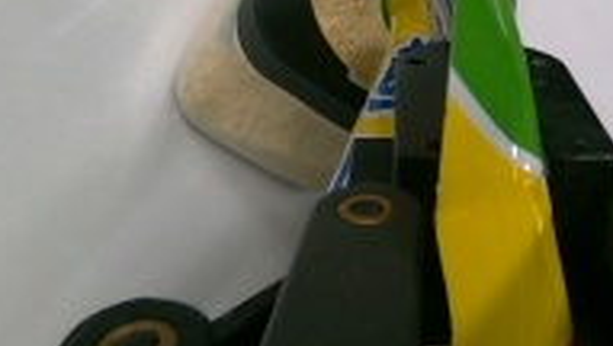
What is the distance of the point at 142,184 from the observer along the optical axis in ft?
0.779

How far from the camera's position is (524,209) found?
2.92 inches

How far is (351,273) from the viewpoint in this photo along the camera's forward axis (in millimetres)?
68

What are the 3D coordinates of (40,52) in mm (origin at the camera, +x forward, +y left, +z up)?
(230, 83, 39)

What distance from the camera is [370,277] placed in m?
0.068

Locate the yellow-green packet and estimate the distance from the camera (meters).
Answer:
[495, 238], 0.073 meters

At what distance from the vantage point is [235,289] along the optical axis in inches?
9.66

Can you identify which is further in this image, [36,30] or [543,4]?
[543,4]

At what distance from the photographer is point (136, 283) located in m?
0.232

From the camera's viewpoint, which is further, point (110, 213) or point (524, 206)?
point (110, 213)

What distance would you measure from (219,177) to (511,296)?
0.608ft

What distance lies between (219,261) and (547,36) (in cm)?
19.3

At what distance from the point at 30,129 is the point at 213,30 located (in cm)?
6.8

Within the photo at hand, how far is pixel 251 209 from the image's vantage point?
25.2cm

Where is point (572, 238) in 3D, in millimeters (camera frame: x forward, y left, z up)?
(82, -32, -8)

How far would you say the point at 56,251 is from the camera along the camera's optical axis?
0.224 metres

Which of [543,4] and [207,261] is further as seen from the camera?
[543,4]
